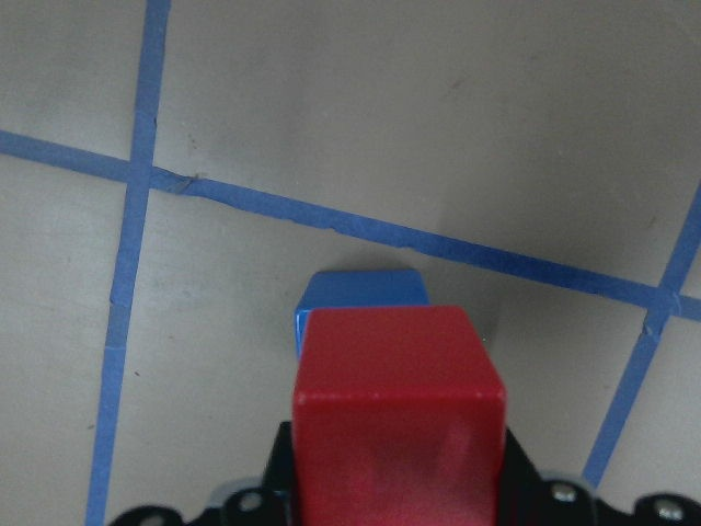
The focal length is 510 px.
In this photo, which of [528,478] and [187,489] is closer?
[528,478]

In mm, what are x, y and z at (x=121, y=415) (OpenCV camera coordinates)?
(-118, 78, 252)

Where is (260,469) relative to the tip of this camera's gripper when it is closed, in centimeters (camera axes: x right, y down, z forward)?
(-6.0, 4.7, 9.7)

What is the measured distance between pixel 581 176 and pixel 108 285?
21.6cm

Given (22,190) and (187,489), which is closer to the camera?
(22,190)

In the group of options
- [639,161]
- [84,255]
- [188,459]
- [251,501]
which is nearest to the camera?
[251,501]

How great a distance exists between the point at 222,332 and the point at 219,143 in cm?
8.7

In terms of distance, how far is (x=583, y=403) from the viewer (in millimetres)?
239

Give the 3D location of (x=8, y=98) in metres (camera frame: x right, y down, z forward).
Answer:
(-0.150, -0.070, 0.217)

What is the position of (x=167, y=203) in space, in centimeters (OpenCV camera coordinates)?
(-8.4, -2.5, 22.5)

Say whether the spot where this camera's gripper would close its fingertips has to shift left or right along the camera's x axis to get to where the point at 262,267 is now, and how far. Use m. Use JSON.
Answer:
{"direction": "left", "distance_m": 0.054}

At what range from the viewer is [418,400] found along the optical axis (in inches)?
4.61

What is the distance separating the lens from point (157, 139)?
0.218m

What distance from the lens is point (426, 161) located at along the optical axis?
0.706 feet

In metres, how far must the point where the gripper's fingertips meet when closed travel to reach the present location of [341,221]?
0.101

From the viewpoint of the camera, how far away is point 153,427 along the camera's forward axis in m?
0.253

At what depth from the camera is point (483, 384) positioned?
119 mm

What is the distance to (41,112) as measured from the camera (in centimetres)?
21.8

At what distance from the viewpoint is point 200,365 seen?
0.243 meters

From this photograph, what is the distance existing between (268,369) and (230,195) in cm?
8.4

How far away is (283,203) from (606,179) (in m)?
0.138

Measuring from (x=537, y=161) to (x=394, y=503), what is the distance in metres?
0.150

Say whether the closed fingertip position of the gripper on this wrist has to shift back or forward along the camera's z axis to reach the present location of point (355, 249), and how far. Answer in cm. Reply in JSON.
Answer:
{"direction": "forward", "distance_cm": 6.6}

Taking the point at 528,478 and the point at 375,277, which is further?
the point at 375,277

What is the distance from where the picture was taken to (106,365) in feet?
0.806

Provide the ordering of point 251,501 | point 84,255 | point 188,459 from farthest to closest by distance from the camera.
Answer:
point 188,459 > point 84,255 > point 251,501

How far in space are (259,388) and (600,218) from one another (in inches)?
6.86
